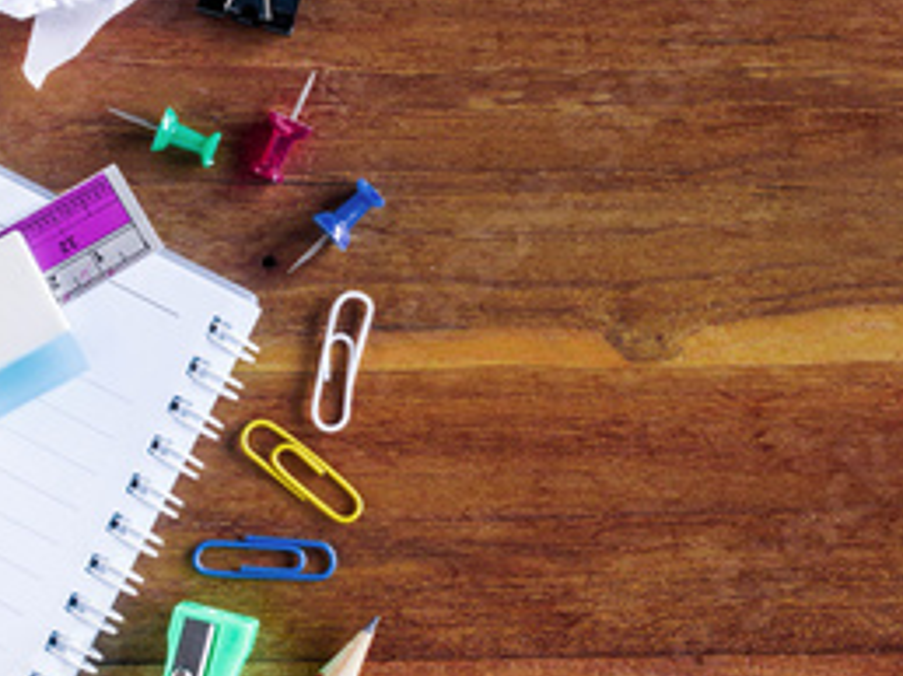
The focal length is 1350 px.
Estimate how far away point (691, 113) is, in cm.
28.0
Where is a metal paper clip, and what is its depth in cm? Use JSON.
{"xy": [351, 359], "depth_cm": 27.6}
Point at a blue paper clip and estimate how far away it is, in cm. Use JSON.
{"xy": [267, 544], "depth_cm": 27.6}
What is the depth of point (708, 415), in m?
0.28
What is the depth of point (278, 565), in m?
0.28
